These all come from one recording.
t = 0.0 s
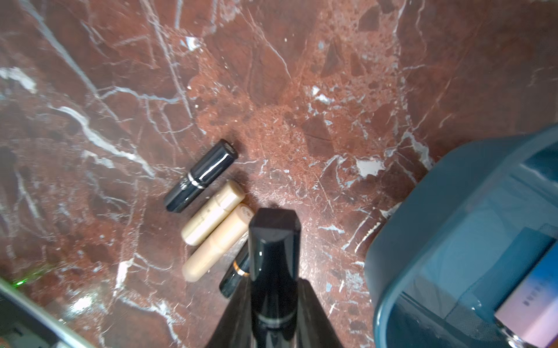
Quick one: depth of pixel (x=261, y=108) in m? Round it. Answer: Approximately 0.16 meters.
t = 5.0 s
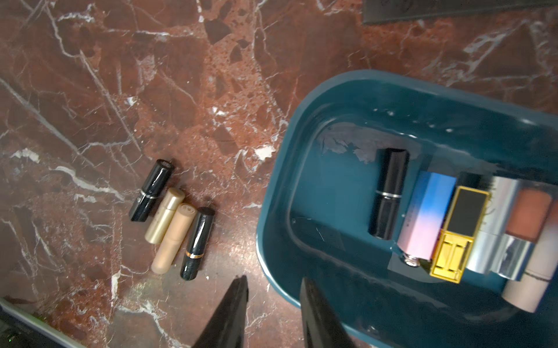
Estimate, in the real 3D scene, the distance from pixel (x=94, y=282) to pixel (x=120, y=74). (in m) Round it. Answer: Approximately 0.27 meters.
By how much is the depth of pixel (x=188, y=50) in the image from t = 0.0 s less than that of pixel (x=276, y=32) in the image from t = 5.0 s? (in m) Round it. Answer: 0.03 meters.
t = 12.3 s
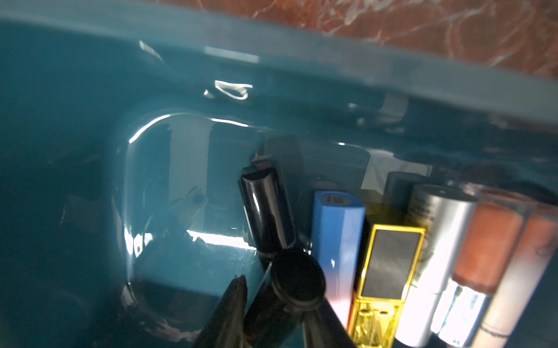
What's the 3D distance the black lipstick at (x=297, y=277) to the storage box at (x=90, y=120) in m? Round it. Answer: Approximately 0.10 meters.
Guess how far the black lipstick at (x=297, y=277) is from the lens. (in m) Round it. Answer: Approximately 0.07 meters.
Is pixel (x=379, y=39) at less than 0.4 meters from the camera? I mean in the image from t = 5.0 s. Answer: Yes.
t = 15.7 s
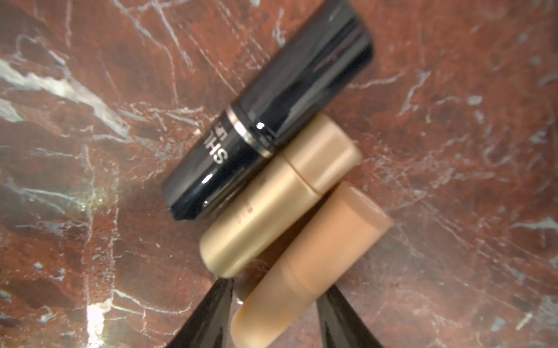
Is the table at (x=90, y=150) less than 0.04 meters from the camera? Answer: No.
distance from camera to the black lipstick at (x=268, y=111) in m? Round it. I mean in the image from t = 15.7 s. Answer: Approximately 0.05 meters.
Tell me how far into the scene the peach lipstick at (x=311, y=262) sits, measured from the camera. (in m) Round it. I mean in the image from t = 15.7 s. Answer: Approximately 0.07 meters.
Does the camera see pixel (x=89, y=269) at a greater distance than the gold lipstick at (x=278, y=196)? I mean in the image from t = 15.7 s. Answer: Yes.
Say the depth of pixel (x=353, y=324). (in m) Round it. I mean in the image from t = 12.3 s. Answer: Approximately 0.10 meters.
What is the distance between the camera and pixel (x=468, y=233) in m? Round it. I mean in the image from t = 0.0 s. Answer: Approximately 0.15 meters.
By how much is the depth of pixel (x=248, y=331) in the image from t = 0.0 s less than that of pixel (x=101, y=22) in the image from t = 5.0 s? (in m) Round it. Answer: 0.16 meters.
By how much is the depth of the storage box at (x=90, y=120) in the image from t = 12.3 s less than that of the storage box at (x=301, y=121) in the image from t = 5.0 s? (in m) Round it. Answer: 0.06 meters.
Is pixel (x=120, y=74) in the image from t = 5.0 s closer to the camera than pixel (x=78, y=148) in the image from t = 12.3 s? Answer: No.
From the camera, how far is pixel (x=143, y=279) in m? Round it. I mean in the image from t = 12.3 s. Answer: Approximately 0.12 meters.
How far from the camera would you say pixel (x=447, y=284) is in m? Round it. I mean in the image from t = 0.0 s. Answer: Approximately 0.16 meters.
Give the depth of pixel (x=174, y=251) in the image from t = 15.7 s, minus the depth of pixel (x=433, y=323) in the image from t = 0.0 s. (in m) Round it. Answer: -0.07 meters.
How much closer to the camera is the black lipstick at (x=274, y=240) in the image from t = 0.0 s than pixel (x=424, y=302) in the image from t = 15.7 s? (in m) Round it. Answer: 0.03 meters.
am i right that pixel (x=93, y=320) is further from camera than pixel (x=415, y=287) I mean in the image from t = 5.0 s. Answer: Yes.
